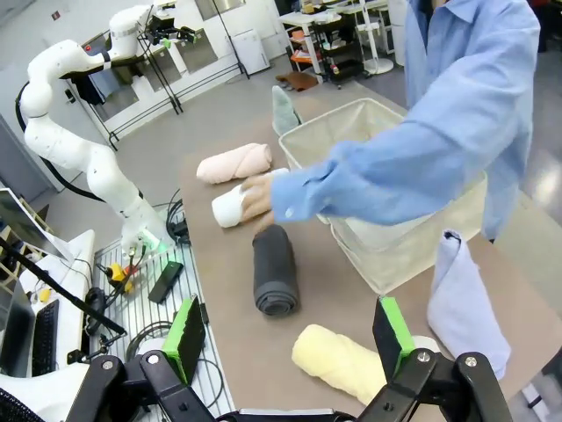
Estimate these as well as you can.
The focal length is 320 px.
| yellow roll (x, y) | <338, 360> |
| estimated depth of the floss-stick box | not visible |
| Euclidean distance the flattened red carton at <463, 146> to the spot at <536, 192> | no flattened red carton in this image |
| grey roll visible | YES |
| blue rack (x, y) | not visible |
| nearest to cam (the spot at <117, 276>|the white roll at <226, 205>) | the white roll at <226, 205> |
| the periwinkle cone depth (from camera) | 40.1 cm |
